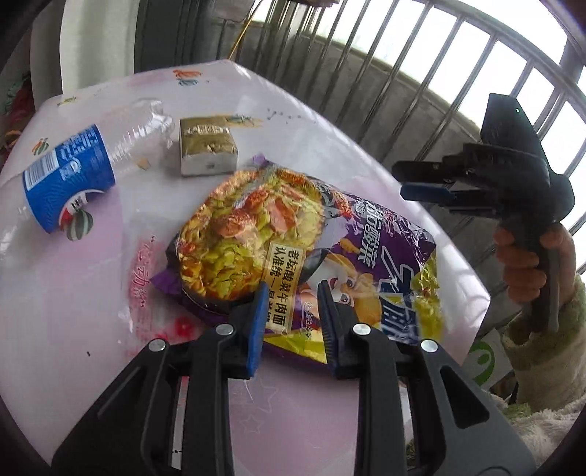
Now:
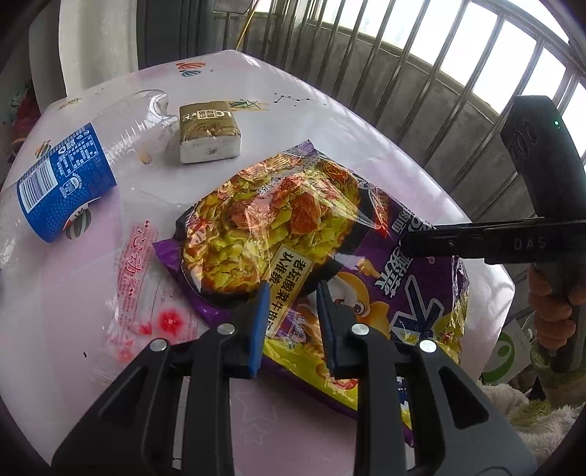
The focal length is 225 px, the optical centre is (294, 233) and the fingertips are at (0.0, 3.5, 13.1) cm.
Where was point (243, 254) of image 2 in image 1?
[236, 259]
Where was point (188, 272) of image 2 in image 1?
[191, 292]
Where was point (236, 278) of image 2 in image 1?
[237, 283]
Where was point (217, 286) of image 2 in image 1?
[222, 296]
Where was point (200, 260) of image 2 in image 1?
[198, 277]
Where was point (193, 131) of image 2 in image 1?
[194, 146]
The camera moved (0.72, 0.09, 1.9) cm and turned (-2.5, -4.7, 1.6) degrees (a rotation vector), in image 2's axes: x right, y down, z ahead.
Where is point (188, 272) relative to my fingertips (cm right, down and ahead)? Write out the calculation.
Same point in image 1: (191, 292)
Lens distortion: large, but it mostly cancels out here
With the camera's turn undone = (191, 292) rotated by (2.5, 4.7, -1.6) degrees = (215, 282)
Disparity in x = 215 - 188 = 27 px
Pixels from centre = 215 - 294 = -79 px
Depth = (focal length · move right - pixels from centre · move ahead) / disparity = (225 · 0.72 - (-79) · 1.9) / 27 = (162 - (-150.1)) / 27 = 312.1 / 27 = 11.6 cm
Right of the camera ≈ -6.0 cm
Down from the camera ≈ 2.2 cm
From the fingertips = (right, down, depth) - fingertips = (-6.0, 2.2, 11.6) - (0.0, 3.5, 13.1) = (-6.0, -1.3, -1.5) cm
Between the fingers? no
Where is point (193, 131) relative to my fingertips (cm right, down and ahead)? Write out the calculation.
Same point in image 1: (194, 146)
Lens distortion: too large to triangulate
Estimated depth ≈ 15.8 cm
Right of the camera ≈ -8.3 cm
Down from the camera ≈ -8.4 cm
From the fingertips = (right, down, depth) - fingertips = (-8.3, -8.4, 15.8) - (0.0, 3.5, 13.1) = (-8.3, -11.9, 2.7) cm
Between the fingers? no
